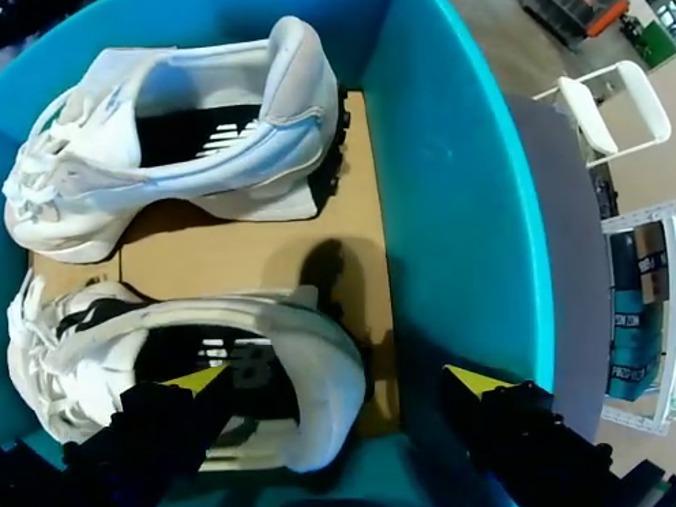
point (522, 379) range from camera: 73 millimeters
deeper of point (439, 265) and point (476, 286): point (439, 265)
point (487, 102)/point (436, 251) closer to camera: point (487, 102)
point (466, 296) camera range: 108 millimeters
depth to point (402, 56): 134 millimeters
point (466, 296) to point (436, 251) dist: 31 millimeters
